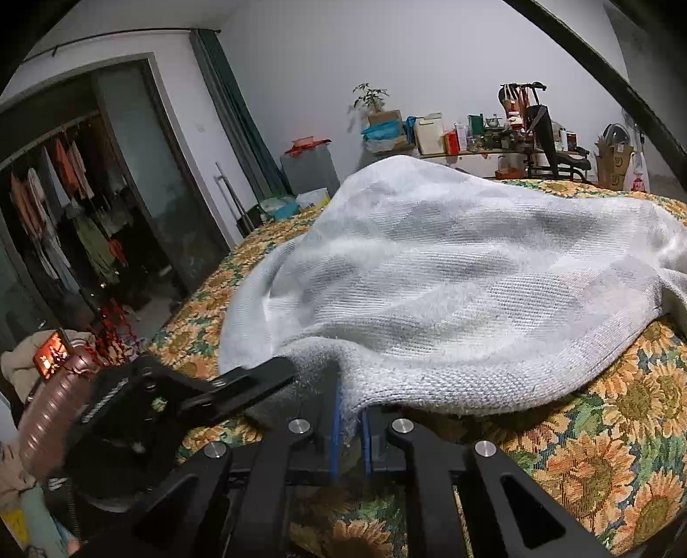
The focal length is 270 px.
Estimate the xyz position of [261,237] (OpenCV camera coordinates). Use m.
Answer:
(-0.183, -0.096, 0.581)

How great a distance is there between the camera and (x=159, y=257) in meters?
1.92

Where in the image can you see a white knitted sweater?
(452, 276)

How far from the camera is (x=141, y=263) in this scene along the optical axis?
80.29 inches

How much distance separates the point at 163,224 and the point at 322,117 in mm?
1827

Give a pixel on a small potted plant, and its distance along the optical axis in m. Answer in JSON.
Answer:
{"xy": [370, 98], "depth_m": 2.138}

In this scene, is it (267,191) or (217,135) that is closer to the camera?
(217,135)

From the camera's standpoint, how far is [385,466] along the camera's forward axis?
61 mm

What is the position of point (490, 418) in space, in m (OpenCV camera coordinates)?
(0.090, 0.083, 0.129)

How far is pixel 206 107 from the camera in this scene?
1998 mm

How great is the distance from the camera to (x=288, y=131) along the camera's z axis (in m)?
2.55

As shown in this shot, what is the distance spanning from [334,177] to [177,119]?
175.8 centimetres

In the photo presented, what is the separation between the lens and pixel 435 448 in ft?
0.21

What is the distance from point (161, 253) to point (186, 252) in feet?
0.84

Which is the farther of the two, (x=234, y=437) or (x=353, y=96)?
(x=353, y=96)

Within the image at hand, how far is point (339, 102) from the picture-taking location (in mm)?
2241

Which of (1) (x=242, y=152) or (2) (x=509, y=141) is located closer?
(2) (x=509, y=141)

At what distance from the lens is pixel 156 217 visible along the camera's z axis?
1794 millimetres

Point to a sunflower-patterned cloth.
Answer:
(606, 439)

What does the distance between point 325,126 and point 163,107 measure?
1624mm

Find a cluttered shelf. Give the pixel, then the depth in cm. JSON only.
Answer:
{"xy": [465, 131], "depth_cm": 197.5}
